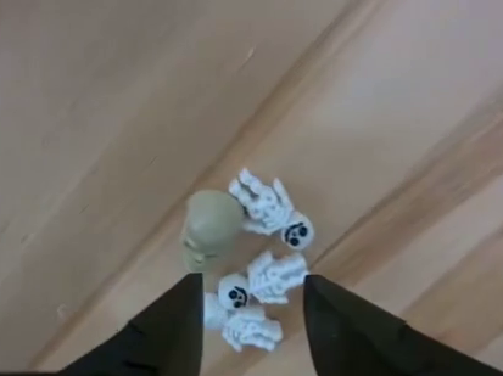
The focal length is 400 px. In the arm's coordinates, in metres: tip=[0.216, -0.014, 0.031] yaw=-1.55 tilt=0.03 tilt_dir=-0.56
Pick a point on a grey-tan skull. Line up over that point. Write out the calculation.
Grey-tan skull: pixel (210, 231)
Going straight down, the gripper lands at: (244, 240)
Gap right in the picture ≈ -0.013 m
Gap up in the picture ≈ 0.010 m
Picture right, in the arm's axes = (cos(yaw), sin(yaw)) = (cos(-1.55), sin(-1.55)) = (0.021, -1.000)
Picture up, in the arm's axes = (-sin(yaw), cos(yaw)) = (1.000, 0.021)
Move = gap right · picture right + gap up · picture up = -0.013 · (0.021, -1.000) + 0.010 · (1.000, 0.021) = (0.010, 0.013) m
Target = tip + move = (0.216, -0.014) + (0.010, 0.013) = (0.226, -0.001) m
Distance to move = √(0.010² + 0.013²) = 0.016 m
Lined up before the move (within 0.02 m)? 0.016 < 0.02, so yes
